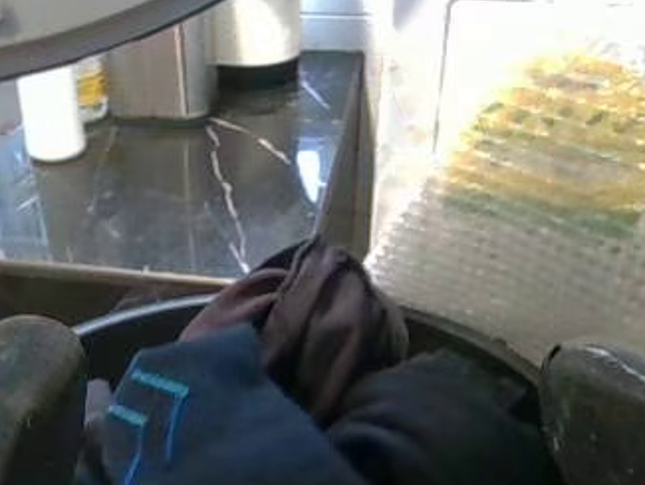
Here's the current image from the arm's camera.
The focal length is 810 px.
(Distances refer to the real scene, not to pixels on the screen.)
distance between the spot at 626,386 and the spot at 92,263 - 51.5 cm
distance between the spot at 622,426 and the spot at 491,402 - 24.2 cm
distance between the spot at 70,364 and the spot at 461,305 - 30.9 cm
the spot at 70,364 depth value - 8.8 cm
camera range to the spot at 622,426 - 8.6 cm
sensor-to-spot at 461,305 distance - 38.2 cm
